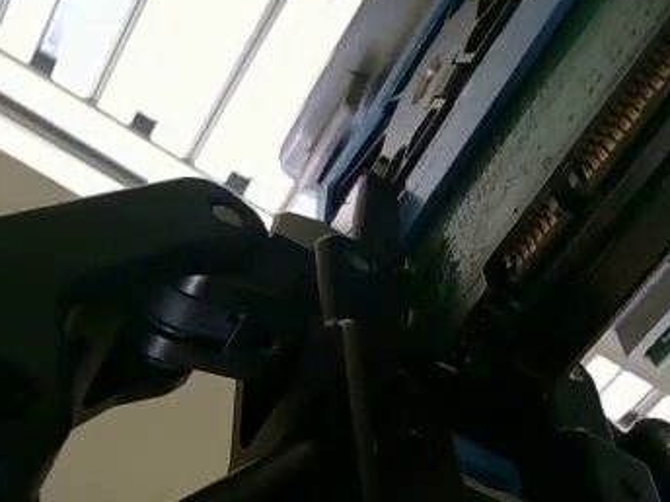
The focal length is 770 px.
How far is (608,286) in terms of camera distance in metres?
0.105

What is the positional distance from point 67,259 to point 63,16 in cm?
22.4

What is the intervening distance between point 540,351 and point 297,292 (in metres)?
0.037

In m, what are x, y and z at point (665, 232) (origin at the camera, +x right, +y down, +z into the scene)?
(0.044, -0.002, 0.100)

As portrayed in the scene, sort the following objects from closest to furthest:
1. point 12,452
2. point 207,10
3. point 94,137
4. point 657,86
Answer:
point 12,452, point 657,86, point 207,10, point 94,137

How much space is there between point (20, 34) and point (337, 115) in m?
0.120

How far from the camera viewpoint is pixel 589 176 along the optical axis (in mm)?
103

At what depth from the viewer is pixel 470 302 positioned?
4.40 inches

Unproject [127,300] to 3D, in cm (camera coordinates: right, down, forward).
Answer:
(-2.6, 0.6, 9.9)

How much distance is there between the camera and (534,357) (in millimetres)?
111

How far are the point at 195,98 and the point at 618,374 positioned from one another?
8.21 inches

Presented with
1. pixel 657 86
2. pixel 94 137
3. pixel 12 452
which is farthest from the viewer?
pixel 94 137

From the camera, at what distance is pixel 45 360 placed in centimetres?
7.6

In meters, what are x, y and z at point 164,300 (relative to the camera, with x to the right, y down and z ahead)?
(-0.023, 0.007, 0.106)

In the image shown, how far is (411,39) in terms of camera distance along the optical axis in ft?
0.823

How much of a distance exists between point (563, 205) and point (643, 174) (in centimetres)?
1.1

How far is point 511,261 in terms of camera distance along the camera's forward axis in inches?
4.36

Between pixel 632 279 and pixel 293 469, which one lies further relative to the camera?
pixel 632 279

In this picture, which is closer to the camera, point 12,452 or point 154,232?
point 12,452

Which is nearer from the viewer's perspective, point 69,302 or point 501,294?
point 69,302

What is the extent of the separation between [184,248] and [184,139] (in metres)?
0.208

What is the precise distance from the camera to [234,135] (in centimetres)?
29.9

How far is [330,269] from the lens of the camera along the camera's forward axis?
116 millimetres
